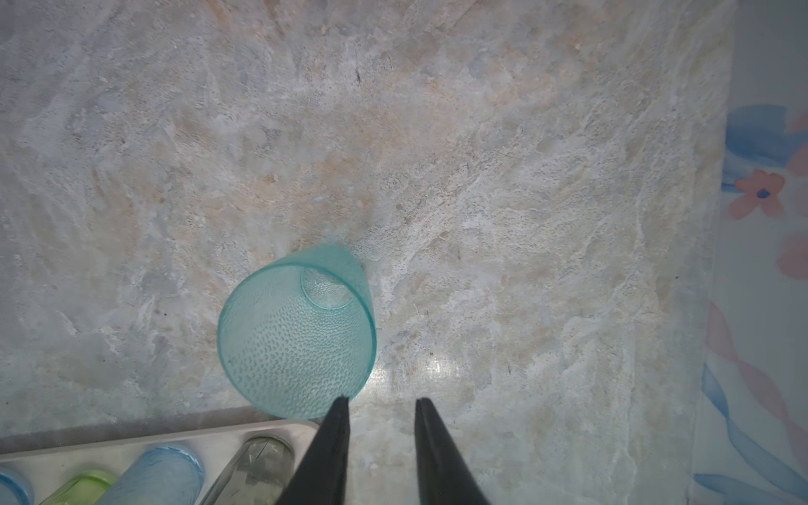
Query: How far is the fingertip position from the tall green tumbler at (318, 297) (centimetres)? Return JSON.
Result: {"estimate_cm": 17.7}
